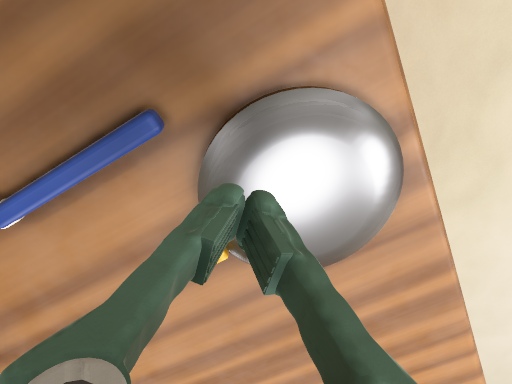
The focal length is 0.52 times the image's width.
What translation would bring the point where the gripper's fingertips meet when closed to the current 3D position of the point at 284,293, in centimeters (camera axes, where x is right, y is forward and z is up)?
(1.8, -3.4, -2.8)

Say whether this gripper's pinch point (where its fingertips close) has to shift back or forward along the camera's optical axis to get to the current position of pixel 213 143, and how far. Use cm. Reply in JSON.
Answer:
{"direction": "forward", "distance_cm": 5.1}

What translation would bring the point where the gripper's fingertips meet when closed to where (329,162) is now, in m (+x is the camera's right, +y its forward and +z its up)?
(0.057, 0.051, 0.029)

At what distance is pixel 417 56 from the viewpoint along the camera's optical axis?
892 millimetres

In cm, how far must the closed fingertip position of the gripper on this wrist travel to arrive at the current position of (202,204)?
2.7

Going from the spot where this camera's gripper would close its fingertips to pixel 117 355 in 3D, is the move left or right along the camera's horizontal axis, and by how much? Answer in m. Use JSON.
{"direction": "left", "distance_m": 0.021}

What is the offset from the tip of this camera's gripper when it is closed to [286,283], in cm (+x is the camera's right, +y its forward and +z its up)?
(1.9, -3.5, -2.4)

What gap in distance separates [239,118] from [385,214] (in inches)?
5.27

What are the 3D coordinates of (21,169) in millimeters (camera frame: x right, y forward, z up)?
(-166, 196, 16)

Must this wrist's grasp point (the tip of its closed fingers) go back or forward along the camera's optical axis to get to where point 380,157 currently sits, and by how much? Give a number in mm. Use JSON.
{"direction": "forward", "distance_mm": 54}

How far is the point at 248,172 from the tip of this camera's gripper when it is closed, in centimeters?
5.5

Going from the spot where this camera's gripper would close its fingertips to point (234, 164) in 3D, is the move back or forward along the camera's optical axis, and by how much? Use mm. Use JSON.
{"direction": "forward", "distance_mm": 50}

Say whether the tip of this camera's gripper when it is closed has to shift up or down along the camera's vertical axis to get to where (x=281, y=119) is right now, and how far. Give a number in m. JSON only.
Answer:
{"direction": "up", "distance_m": 0.055}

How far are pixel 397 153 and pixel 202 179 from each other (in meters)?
0.14

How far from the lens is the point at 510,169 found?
1113mm

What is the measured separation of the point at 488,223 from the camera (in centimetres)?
124.0

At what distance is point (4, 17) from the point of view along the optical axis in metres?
0.15

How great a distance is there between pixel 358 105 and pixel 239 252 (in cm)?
13.9

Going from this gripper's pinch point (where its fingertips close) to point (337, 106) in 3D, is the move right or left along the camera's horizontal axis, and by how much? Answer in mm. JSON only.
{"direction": "right", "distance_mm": 59}

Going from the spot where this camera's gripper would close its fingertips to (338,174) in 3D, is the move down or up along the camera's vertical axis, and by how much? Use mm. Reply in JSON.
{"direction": "up", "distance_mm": 21}
